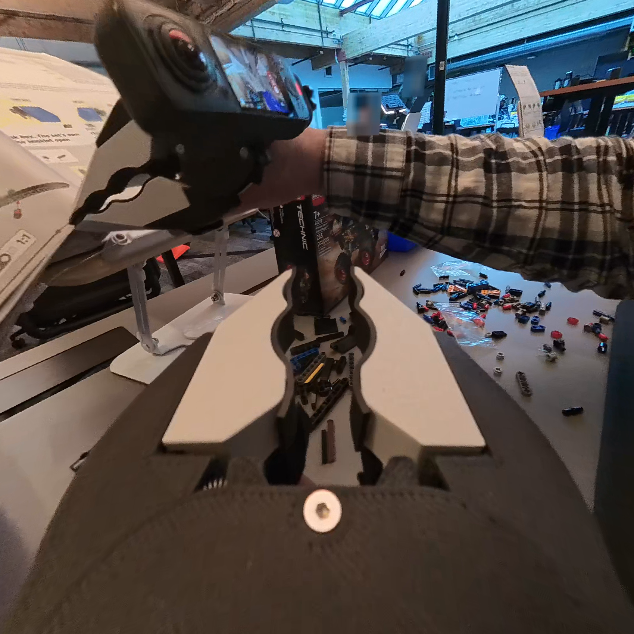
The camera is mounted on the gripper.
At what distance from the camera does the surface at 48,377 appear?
About 426 mm.
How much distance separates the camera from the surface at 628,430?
About 221 mm.
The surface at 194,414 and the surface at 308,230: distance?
About 346 mm.
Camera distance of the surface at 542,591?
About 42 mm.
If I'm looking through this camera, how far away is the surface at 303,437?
About 274 mm.
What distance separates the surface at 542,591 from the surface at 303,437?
About 246 mm.
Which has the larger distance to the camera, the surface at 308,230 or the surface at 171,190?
The surface at 308,230.
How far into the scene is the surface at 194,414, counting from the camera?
About 71 mm.
